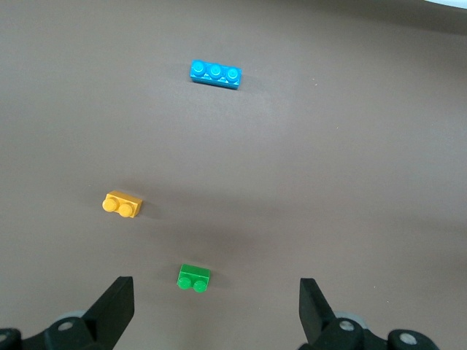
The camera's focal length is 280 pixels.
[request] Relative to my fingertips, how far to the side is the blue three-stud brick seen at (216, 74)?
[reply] left: 0.026 m
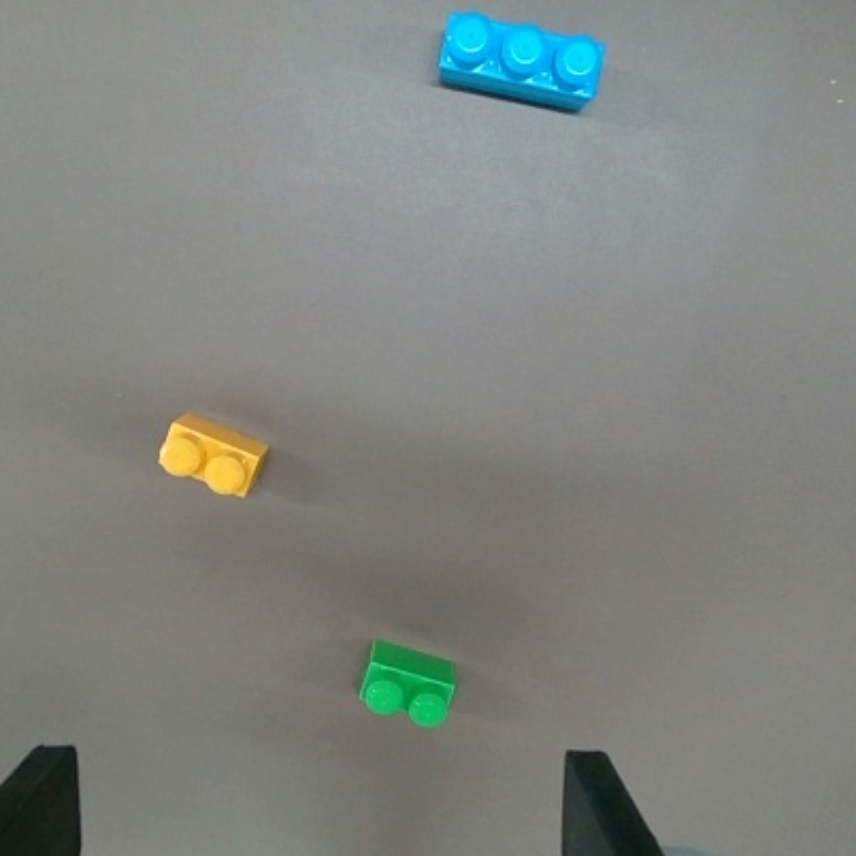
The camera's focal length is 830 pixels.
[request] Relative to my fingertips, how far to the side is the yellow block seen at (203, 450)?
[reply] left: 0.105 m
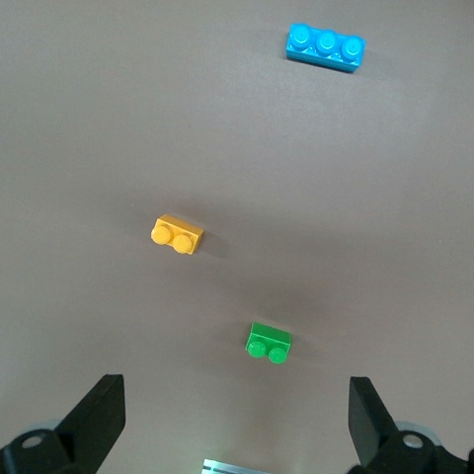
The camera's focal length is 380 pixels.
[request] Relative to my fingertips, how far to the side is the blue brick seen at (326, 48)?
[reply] right: 0.086 m
